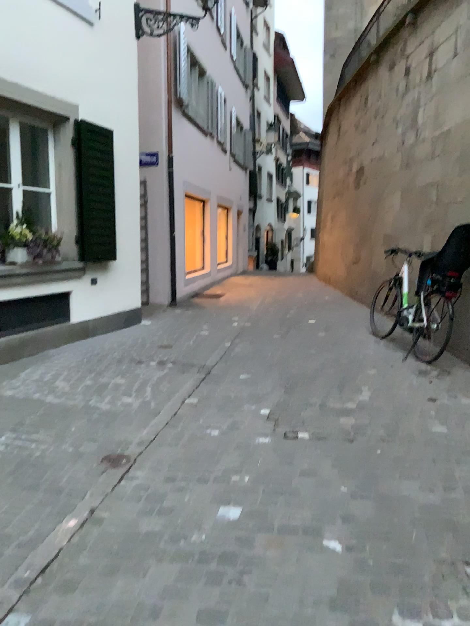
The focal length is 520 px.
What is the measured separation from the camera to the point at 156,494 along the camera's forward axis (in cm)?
265

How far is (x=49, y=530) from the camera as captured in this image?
2320 millimetres

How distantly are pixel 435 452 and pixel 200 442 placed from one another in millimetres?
1426

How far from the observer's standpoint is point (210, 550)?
2.15m

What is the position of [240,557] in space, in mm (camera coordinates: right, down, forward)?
(24, 1019, 2102)

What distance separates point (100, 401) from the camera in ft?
13.2

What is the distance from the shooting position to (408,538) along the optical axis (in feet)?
7.26

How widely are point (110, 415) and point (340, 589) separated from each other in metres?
2.24

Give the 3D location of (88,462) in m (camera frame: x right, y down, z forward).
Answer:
(-0.84, 0.90, 3.00)

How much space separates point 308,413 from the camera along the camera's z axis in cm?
381

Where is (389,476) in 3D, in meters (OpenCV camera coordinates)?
(0.83, 0.92, 2.78)

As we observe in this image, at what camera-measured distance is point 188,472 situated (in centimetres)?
289

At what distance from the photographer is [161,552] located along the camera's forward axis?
7.05ft

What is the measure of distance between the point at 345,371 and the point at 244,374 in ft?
3.10

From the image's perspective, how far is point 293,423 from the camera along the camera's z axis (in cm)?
362

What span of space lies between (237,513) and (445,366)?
10.4 ft

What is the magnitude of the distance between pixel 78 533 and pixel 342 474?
139 cm
